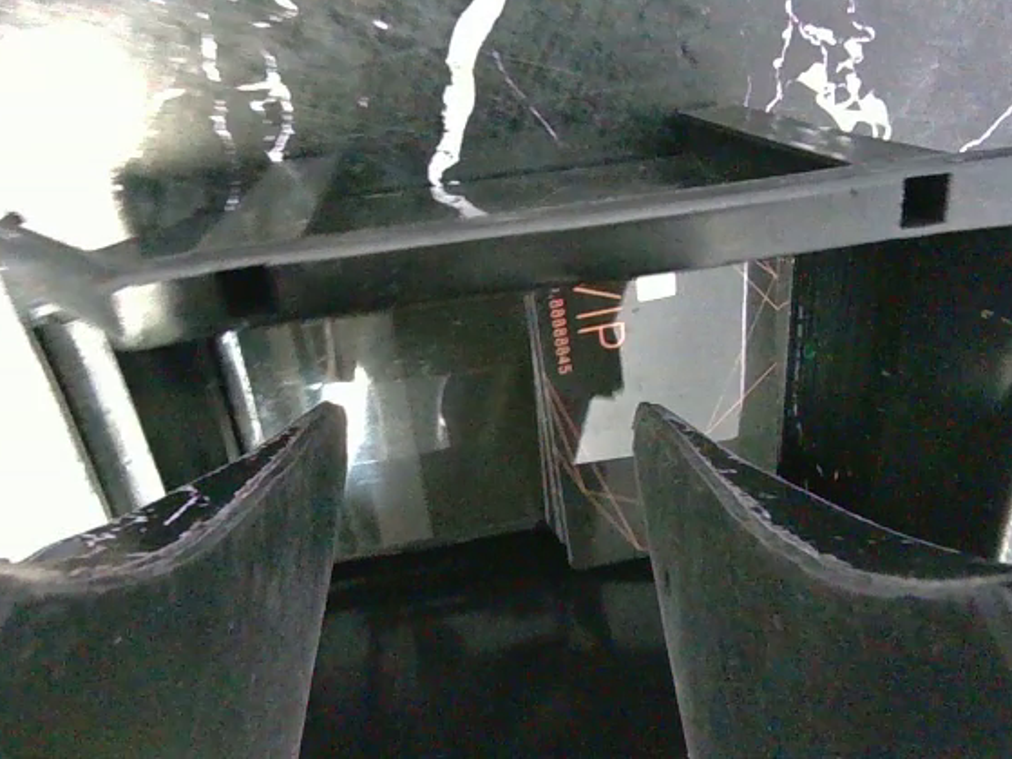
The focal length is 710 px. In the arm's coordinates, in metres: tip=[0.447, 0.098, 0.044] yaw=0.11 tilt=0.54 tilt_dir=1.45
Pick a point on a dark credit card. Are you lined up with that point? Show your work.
Dark credit card: at (589, 365)
Where the gripper would land: (476, 363)
Error right in the picture: about 0.024 m
Error up in the picture: about 0.006 m
Picture right, in the arm's axes = (cos(yaw), sin(yaw)) = (cos(0.11), sin(0.11)) = (0.994, 0.110)
Picture up, in the arm's axes = (-sin(yaw), cos(yaw)) = (-0.110, 0.994)
Move = error right * picture right + error up * picture up = 0.024 * (0.994, 0.110) + 0.006 * (-0.110, 0.994) = (0.023, 0.009) m
New position = tip + move = (0.447, 0.098) + (0.023, 0.009) = (0.470, 0.107) m
Length of the move = sqrt(0.023^2 + 0.009^2) = 0.025 m
Lined up (within 0.02 m)? 0.025 >= 0.02, so no
